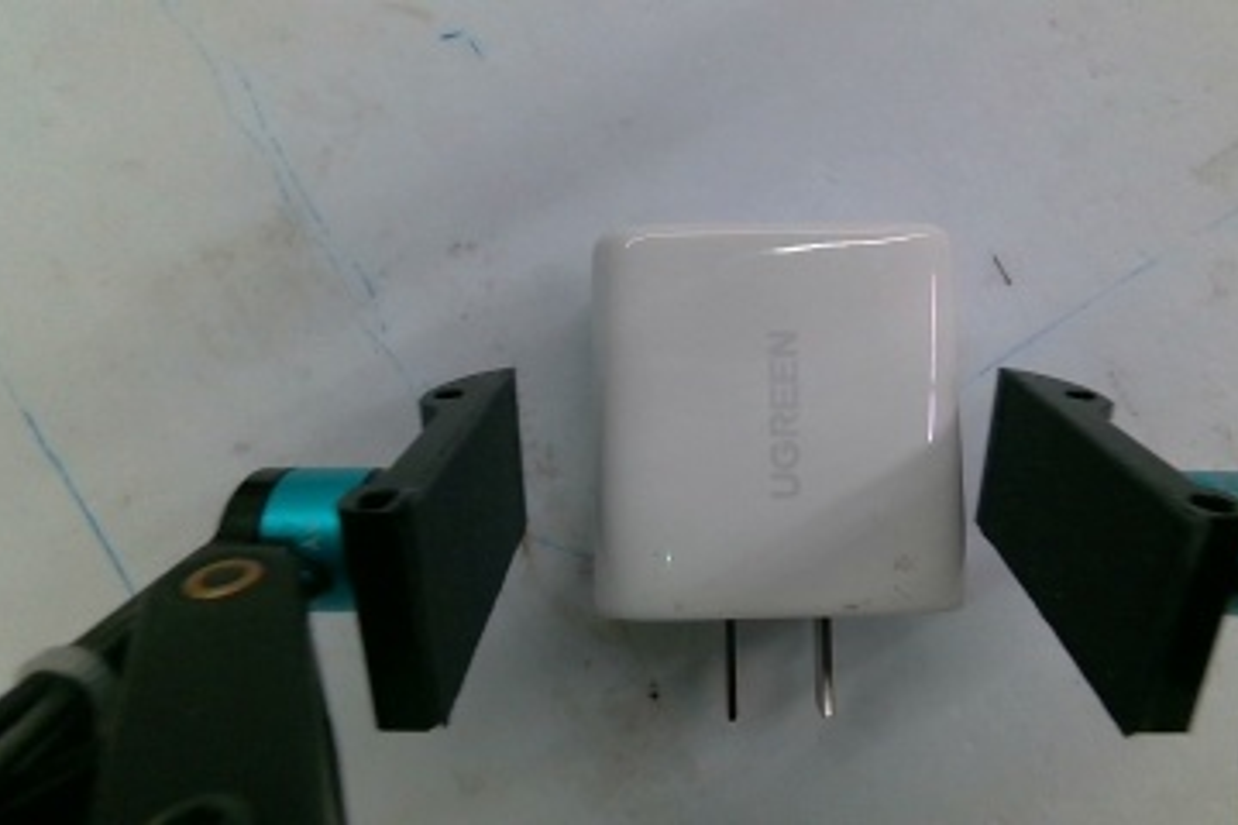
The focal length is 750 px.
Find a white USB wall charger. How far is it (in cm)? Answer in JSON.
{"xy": [778, 445], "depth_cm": 9.7}
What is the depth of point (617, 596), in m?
0.097
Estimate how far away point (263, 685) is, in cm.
5.4
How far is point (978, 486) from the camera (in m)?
0.107
